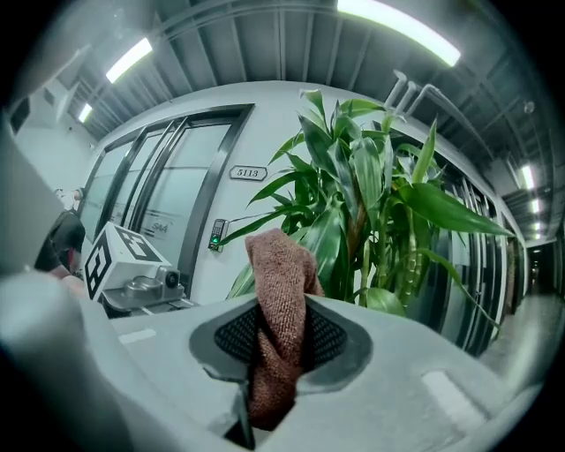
<question>distance camera the plant located at (372,194)</question>
<answer>0.163m or so.</answer>
<question>Could you check which is nearer to the camera, the cloth located at (281,290) or the spot at (236,177)?</question>
<answer>That's the cloth located at (281,290).</answer>
<question>How far does the spot at (352,171) lie from the point of view of this shot?</question>
<answer>Around 0.190m.</answer>
<question>Which is at less depth: the spot at (277,138) or the spot at (368,191)?</question>
<answer>Pretty sure it's the spot at (368,191).</answer>
<question>depth from camera for the spot at (287,204)</question>
<answer>Roughly 0.408m.</answer>
<question>Give me the direct distance from the plant located at (372,194) to the cloth located at (281,290).</question>
<answer>~0.173m</answer>
<question>The spot at (168,283) — depth?</question>
<answer>0.111m or so.</answer>
